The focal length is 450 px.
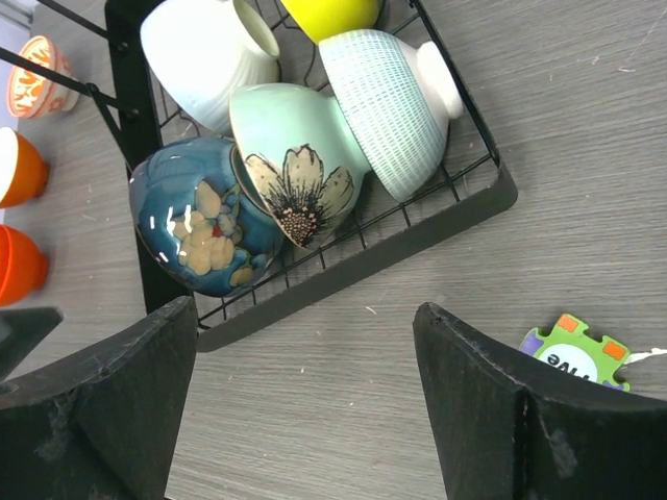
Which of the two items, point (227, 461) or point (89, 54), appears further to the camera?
point (89, 54)

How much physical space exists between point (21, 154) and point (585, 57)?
646 mm

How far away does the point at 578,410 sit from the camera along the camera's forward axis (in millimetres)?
59

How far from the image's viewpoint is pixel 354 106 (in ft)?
0.780

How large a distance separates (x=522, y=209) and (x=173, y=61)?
0.262 metres

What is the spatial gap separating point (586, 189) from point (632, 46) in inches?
3.50

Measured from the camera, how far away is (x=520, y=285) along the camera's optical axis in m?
0.286

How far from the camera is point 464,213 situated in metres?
0.258

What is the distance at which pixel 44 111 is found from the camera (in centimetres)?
58.5

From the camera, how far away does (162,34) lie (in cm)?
32.4

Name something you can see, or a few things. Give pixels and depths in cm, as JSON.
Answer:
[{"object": "flowered mint bowl", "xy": [294, 167], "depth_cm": 25.7}, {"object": "dark bowl", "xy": [200, 223], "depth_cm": 28.1}]

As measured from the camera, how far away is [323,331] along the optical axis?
13.92 inches

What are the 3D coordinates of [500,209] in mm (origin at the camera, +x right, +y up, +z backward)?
(100, 24, -276)

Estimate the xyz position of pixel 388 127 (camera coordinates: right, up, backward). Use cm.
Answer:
(2.9, 6.5, -24.1)

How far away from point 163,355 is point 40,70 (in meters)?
0.359

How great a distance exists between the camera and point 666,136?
260mm

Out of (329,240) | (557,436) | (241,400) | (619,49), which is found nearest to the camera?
(557,436)

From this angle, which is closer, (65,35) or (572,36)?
(572,36)
